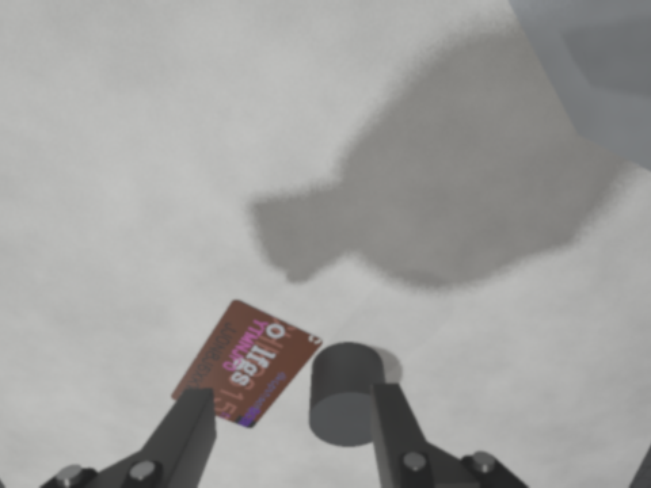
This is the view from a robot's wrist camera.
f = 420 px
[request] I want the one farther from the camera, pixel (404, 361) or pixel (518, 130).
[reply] Pixel (404, 361)
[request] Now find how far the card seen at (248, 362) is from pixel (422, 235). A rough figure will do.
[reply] About 5 in
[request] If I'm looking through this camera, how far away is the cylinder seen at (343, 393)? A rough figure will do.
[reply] About 8 in
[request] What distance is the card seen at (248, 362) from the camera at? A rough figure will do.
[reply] About 9 in
